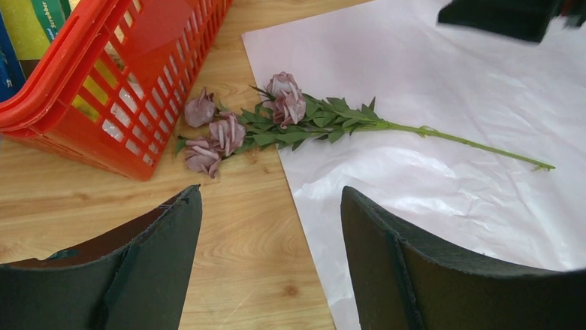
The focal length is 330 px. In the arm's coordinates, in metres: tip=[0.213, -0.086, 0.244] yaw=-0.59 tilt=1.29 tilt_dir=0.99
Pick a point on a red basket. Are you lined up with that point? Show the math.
Red basket: at (135, 37)
Going straight down, the gripper lands at: (276, 251)
Offset right in the image ≈ -0.112 m
Offset up in the image ≈ 0.143 m
Image right, in the arm's axes = (cos(yaw), sin(yaw)) = (cos(-0.59), sin(-0.59)) = (0.831, -0.556)
Image up, in the arm's axes = (-sin(yaw), cos(yaw)) = (0.556, 0.831)
Move = offset right × image right + offset up × image up = -0.112 × (0.831, -0.556) + 0.143 × (0.556, 0.831) = (-0.014, 0.181) m
Target = tip + move = (0.213, -0.086) + (-0.014, 0.181) = (0.199, 0.095) m
Distance to move = √((-0.014)² + 0.181²) = 0.182 m
Lined up (within 0.02 m)? 0.182 ≥ 0.02, so no
